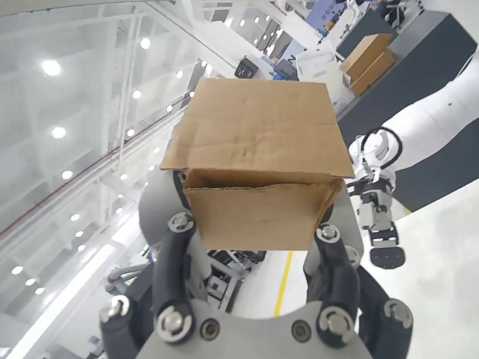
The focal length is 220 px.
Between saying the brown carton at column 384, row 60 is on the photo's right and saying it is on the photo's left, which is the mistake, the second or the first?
the second
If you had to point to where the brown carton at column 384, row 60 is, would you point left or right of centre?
right
